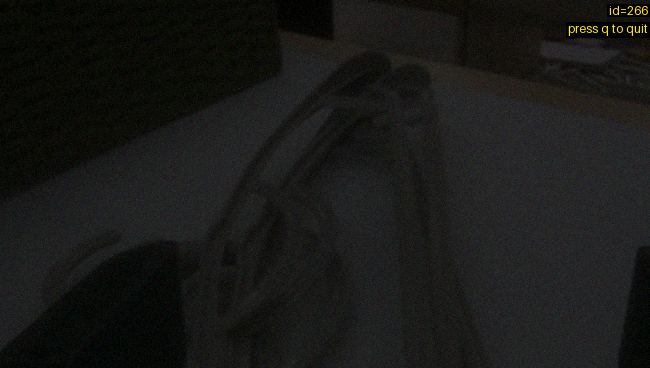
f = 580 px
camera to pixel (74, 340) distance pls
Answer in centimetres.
Approx. 7.0 cm
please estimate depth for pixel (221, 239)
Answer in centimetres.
Approx. 31.2 cm
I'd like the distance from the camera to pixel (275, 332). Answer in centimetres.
Approx. 27.1 cm
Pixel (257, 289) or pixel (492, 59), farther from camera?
Pixel (492, 59)
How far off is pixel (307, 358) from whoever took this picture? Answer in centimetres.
Approx. 24.4 cm
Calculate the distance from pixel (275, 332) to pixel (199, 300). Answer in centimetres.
Approx. 4.0 cm
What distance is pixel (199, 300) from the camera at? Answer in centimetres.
Approx. 27.5 cm
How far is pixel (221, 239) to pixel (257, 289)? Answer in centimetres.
Approx. 5.4 cm
